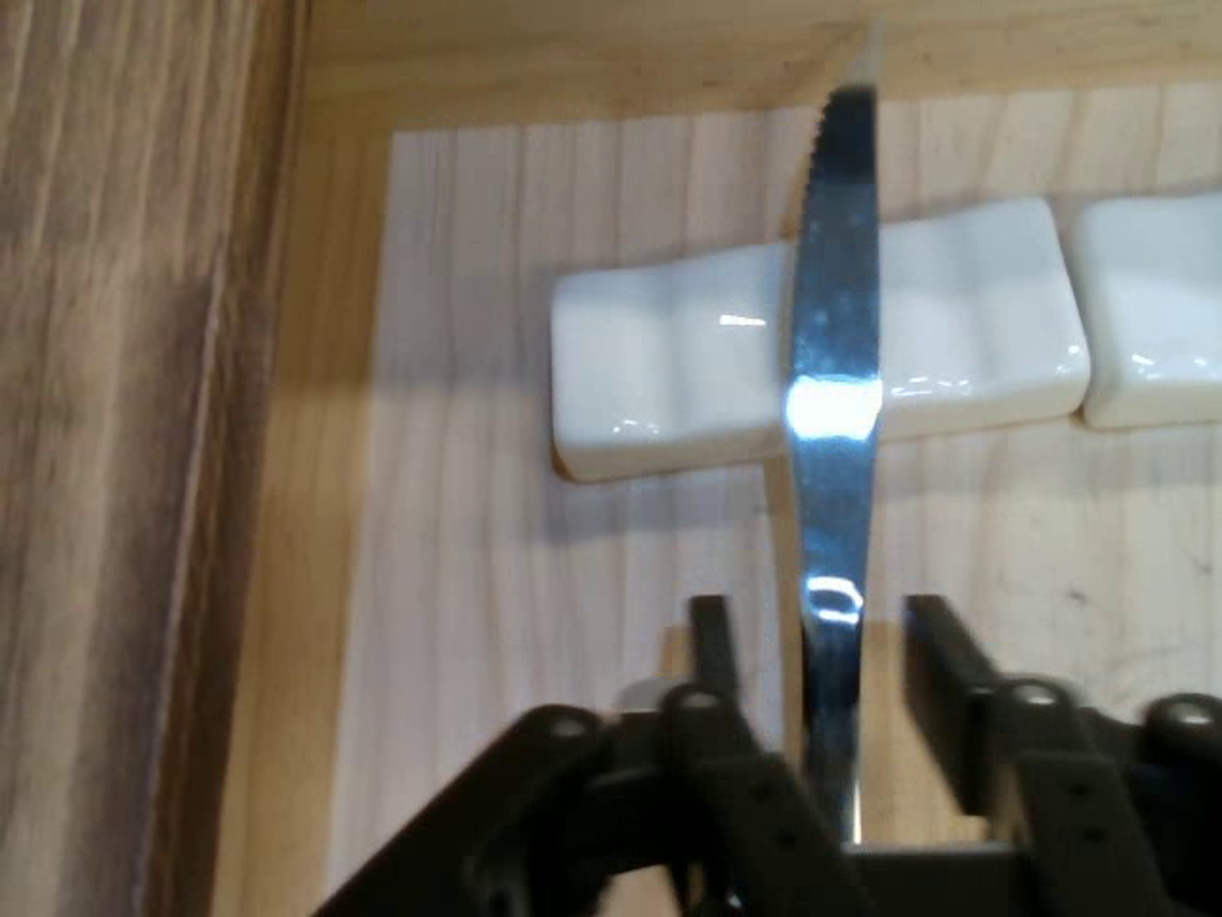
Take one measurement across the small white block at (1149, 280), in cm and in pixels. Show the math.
Real size ≈ 4.5 cm
Opposite edges: (1144, 200), (1158, 423)
Apparent size = √((1158 − 1144)² + (423 − 200)²) = 223 px
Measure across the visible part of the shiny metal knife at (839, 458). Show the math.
Real size ≈ 1.6 cm
Opposite edges: (790, 455), (872, 460)
Apparent size = √((872 − 790)² + (460 − 455)²) = 82 px
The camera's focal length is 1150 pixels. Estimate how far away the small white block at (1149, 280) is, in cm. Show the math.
Depth = focal length × real size ÷ apparent size = 1150 × 4.5 ÷ 223 = 23.2 cm
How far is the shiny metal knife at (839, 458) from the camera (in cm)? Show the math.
Depth = focal length × real size ÷ apparent size = 1150 × 1.6 ÷ 82 = 22.4 cm
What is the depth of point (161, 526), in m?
0.148
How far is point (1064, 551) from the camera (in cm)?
23.2
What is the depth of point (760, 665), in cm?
23.8
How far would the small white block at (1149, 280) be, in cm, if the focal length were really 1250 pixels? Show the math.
Depth = focal length × real size ÷ apparent size = 1250 × 4.5 ÷ 223 = 25.2 cm
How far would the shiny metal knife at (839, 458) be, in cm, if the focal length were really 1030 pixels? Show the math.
Depth = focal length × real size ÷ apparent size = 1030 × 1.6 ÷ 82 = 20.1 cm
